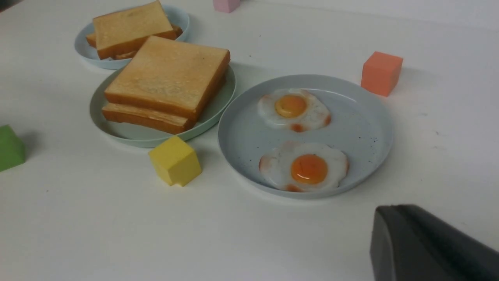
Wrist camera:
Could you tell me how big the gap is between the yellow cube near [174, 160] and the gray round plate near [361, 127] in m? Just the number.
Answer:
0.028
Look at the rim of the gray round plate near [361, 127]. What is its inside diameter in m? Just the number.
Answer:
0.179
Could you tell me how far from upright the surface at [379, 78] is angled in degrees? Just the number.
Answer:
0
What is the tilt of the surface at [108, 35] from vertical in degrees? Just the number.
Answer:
88
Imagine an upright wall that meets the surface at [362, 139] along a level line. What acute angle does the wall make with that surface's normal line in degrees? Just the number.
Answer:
0
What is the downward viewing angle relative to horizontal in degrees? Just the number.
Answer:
45
